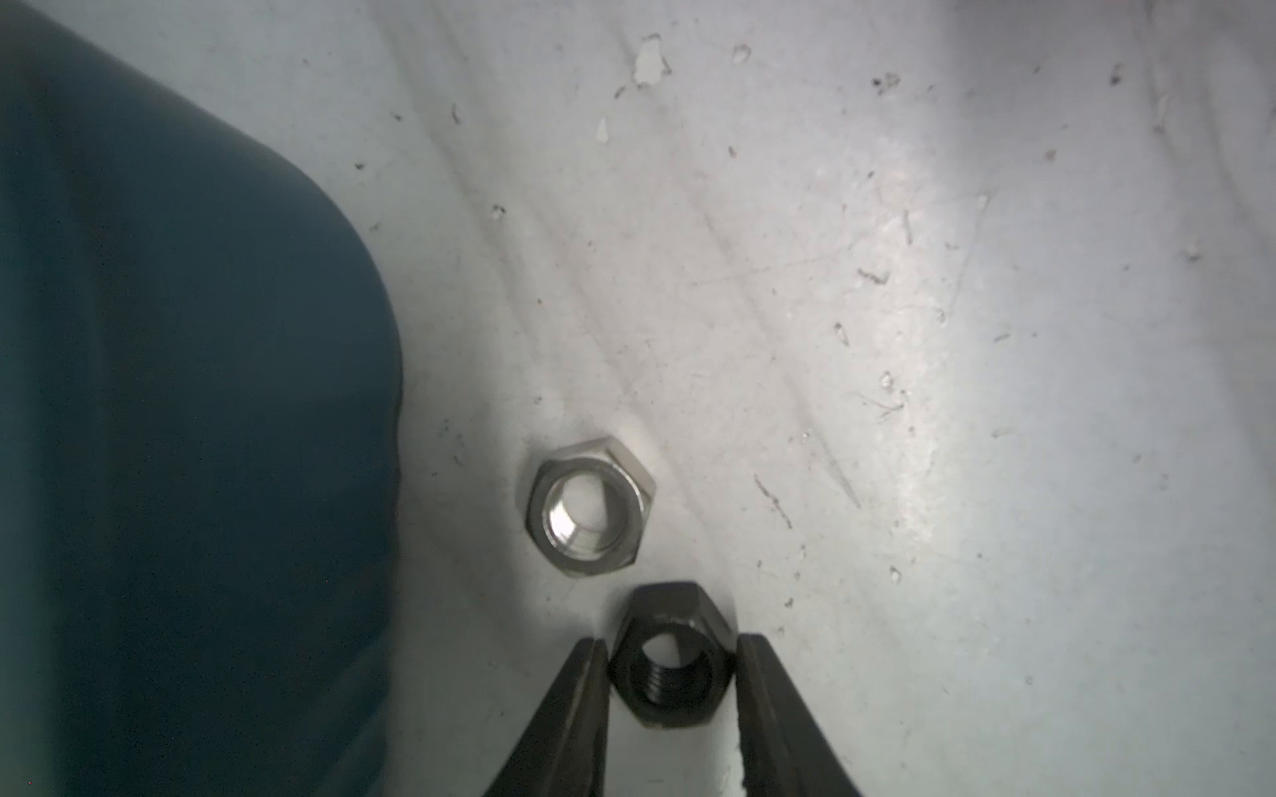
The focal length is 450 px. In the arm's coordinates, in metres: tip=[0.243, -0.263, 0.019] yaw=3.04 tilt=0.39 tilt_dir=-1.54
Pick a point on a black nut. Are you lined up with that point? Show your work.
Black nut: pixel (669, 667)
Going straight down, the gripper lands at: (654, 651)
Gap right in the picture ≈ 0.003 m
Gap up in the picture ≈ -0.005 m
Picture right, in the arm's axes = (cos(yaw), sin(yaw)) = (cos(3.04), sin(3.04)) = (-0.995, 0.101)
Picture up, in the arm's axes = (-sin(yaw), cos(yaw)) = (-0.101, -0.995)
Move = gap right × picture right + gap up × picture up = 0.003 × (-0.995, 0.101) + (-0.005) × (-0.101, -0.995) = (-0.002, 0.005) m
New position = tip + move = (0.243, -0.263) + (-0.002, 0.005) = (0.241, -0.258) m
Length of the move = √((-0.002)² + 0.005²) = 0.005 m
Lined up (within 0.02 m)? 0.005 < 0.02, so yes
